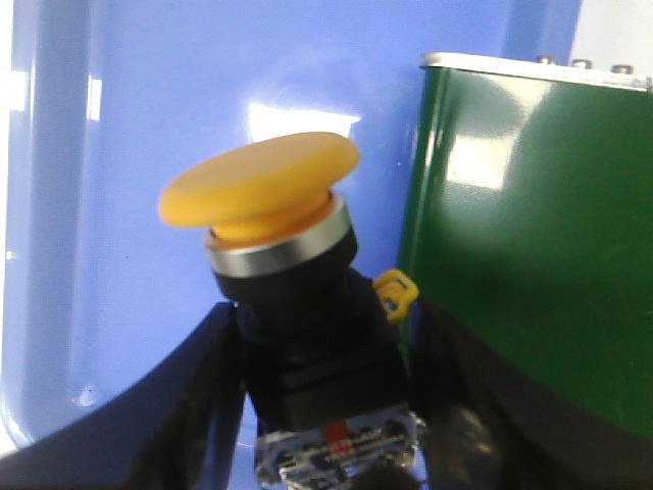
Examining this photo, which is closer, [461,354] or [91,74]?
[461,354]

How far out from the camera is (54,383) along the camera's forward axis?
0.301 metres

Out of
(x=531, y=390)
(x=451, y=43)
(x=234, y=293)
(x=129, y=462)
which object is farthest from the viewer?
(x=451, y=43)

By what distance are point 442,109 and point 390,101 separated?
71mm

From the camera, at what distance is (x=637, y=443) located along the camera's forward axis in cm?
6.6

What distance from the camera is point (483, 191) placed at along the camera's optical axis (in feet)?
0.656

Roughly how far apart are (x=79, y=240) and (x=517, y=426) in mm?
280

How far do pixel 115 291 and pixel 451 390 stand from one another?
25.2 cm

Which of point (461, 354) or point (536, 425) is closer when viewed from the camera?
point (536, 425)

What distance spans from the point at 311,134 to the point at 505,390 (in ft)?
0.226

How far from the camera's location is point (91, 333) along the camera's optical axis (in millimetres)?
303

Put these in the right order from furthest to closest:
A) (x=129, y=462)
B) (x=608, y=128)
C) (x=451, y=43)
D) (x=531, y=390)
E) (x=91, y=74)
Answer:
(x=91, y=74) > (x=451, y=43) > (x=608, y=128) > (x=531, y=390) > (x=129, y=462)

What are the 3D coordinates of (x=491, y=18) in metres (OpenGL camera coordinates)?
(0.082, 0.102, -0.252)

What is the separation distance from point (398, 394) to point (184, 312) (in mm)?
215

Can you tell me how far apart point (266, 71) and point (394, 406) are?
0.206m

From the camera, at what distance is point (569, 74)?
18.8 centimetres

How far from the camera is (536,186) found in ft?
0.647

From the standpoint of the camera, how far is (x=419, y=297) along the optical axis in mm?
129

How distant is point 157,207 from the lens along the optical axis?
0.952ft

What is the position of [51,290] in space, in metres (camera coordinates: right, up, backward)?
(-0.157, -0.039, -0.287)

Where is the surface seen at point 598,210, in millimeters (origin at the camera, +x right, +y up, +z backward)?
(105, 4, -196)

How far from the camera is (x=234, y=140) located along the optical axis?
0.914 ft

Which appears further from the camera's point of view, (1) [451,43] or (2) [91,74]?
(2) [91,74]
